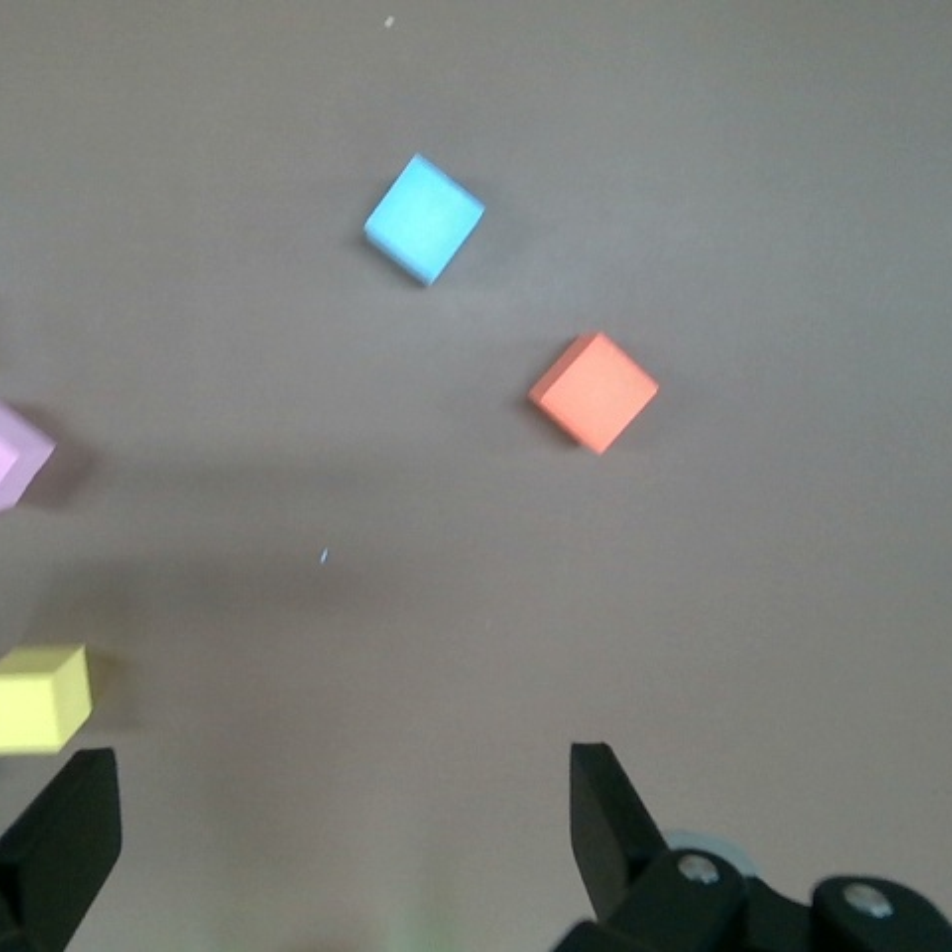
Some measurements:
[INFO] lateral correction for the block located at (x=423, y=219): 3.4 centimeters right
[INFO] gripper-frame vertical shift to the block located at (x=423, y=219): 19.5 centimeters up
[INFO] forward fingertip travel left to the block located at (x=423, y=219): 38.8 centimeters
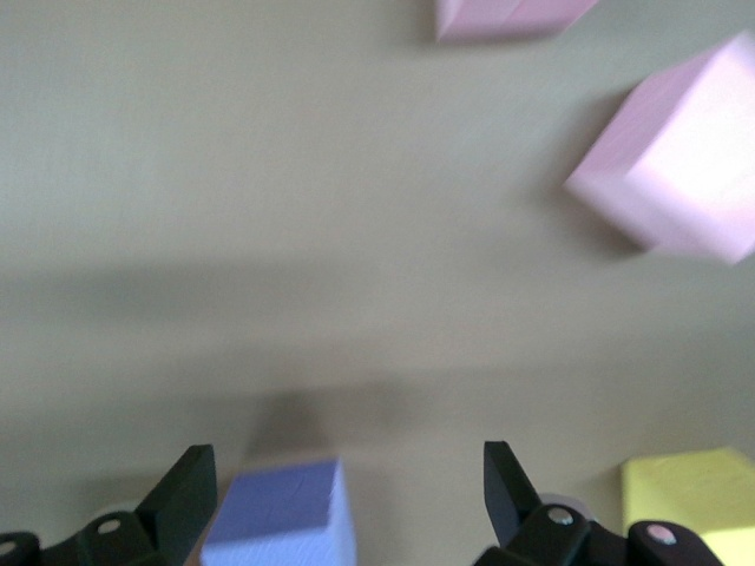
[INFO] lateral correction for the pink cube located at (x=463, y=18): 5.0 centimeters right
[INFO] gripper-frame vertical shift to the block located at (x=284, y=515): 5.1 centimeters down
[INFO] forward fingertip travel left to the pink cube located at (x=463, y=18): 6.7 centimeters
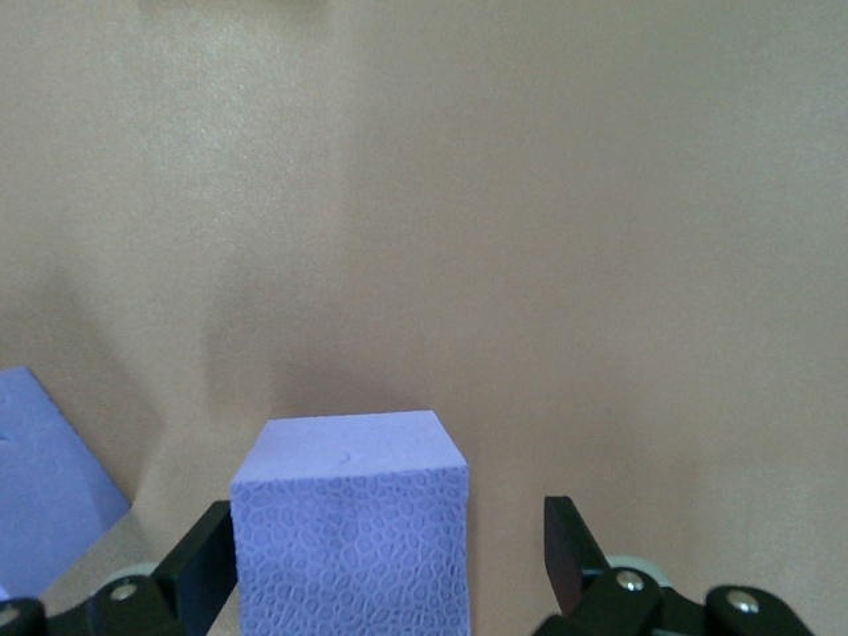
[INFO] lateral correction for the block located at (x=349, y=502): 0.9 centimeters left
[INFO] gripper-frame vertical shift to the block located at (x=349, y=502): 1.9 centimeters up
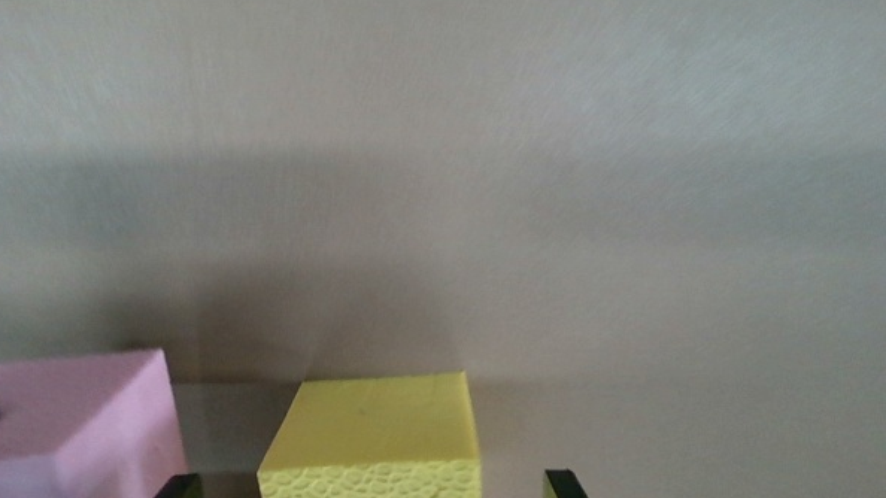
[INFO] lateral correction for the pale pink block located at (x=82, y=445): 7.3 centimeters left
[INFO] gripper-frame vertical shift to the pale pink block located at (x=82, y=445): 1.8 centimeters up
